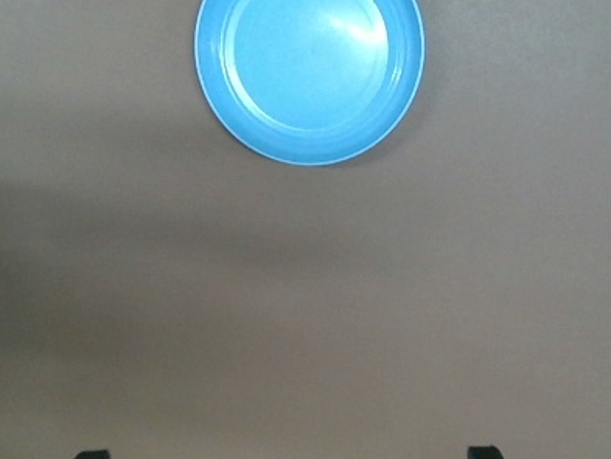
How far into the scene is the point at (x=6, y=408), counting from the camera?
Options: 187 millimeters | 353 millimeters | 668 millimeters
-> 668 millimeters
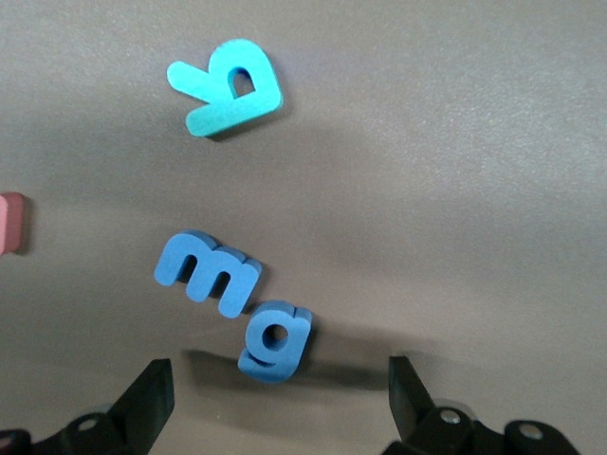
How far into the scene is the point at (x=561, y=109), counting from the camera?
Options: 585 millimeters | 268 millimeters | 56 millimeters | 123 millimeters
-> 123 millimeters
